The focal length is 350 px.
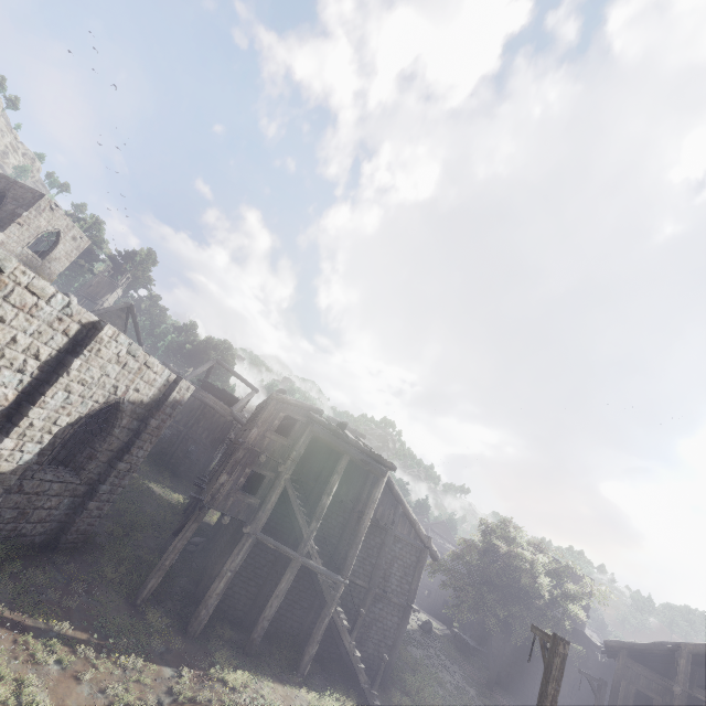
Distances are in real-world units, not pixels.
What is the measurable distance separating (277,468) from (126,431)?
6.33 metres

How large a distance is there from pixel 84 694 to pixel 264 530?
332 inches

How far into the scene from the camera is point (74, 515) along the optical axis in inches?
531

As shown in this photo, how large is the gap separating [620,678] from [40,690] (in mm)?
25992

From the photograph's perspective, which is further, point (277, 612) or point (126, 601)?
point (277, 612)

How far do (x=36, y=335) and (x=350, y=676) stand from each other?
19.2m

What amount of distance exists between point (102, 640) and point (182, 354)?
66241 millimetres

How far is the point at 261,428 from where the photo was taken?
16.2 metres

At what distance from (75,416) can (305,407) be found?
344 inches

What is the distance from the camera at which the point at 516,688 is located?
93.5 ft

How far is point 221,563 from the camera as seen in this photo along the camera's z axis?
52.6 ft

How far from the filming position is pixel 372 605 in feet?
59.2

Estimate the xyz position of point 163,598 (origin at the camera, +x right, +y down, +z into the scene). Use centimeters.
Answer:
(-774, 1004, 1444)

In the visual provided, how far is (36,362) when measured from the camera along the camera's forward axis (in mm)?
10016

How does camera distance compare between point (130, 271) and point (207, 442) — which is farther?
point (130, 271)

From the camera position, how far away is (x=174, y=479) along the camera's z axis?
2580 cm

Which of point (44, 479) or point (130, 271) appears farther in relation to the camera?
point (130, 271)

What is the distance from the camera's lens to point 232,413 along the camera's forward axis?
28422 mm

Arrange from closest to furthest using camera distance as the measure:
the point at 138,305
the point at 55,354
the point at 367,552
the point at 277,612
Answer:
the point at 55,354, the point at 277,612, the point at 367,552, the point at 138,305

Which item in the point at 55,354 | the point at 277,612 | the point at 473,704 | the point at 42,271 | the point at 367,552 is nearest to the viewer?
the point at 55,354

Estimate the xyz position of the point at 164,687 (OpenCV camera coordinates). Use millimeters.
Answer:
(-5632, 10025, 10570)

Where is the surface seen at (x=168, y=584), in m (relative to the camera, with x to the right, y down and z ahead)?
(-8.02, 10.04, 15.33)

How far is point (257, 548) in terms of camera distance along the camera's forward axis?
16766mm
